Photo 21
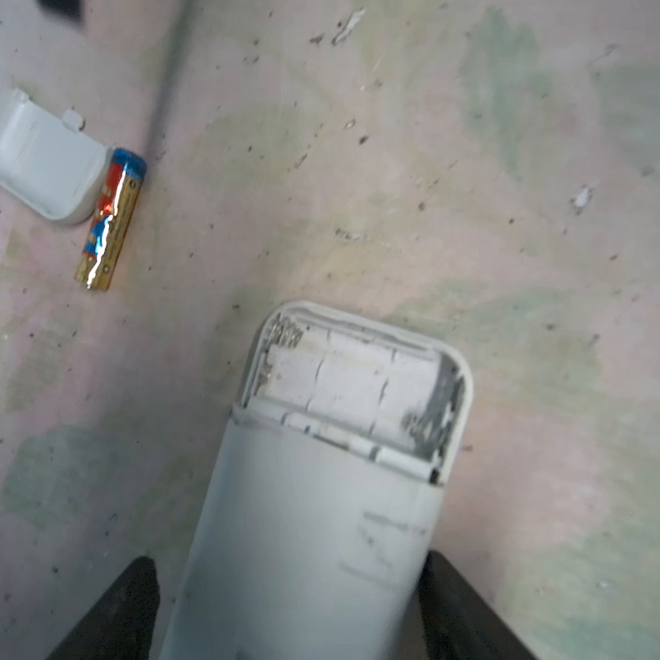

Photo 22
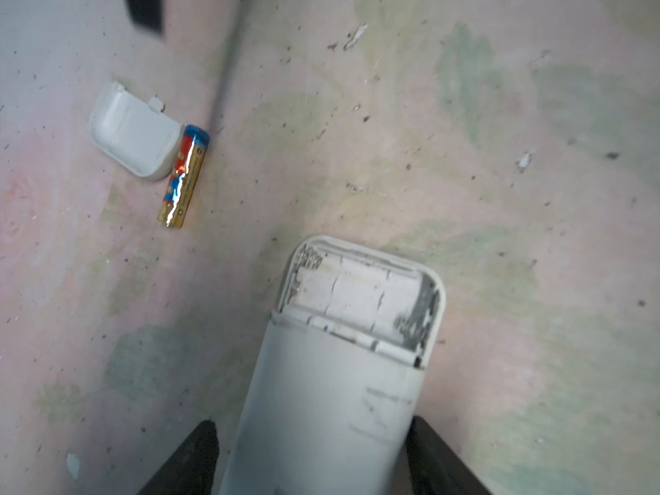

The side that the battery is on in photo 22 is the left.
